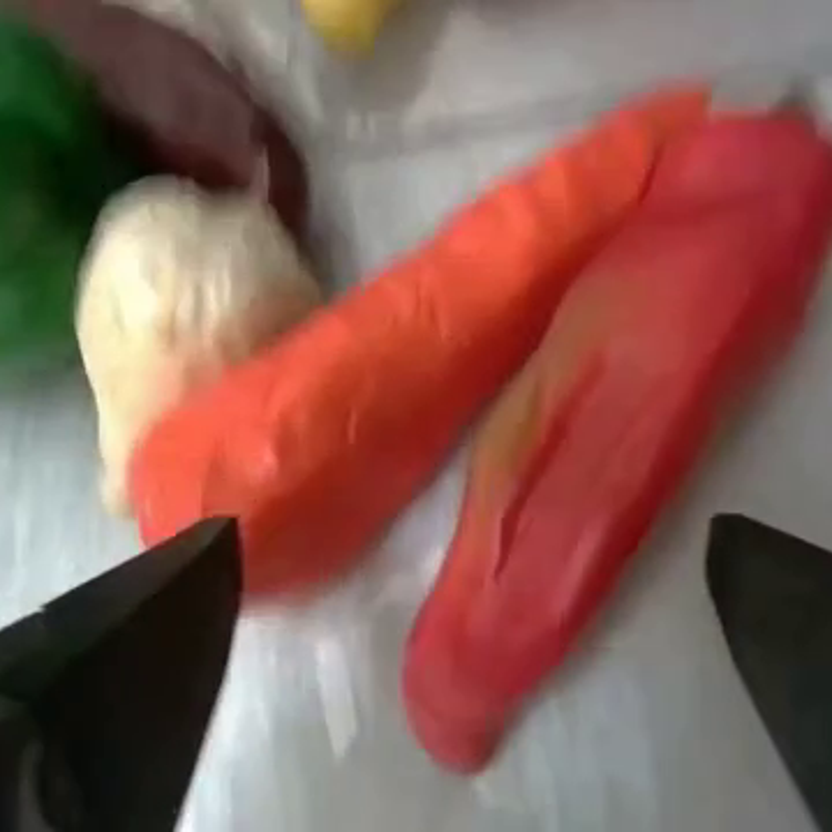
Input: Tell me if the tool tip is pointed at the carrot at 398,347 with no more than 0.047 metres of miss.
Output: yes
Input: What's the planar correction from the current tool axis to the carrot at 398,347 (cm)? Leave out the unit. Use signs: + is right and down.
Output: [-1.1, -2.4]
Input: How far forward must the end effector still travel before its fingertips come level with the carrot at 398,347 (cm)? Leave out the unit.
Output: 2.8
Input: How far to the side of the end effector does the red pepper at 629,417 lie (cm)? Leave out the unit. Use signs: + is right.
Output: +2.3
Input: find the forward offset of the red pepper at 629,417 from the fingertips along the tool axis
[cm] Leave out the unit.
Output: 0.9
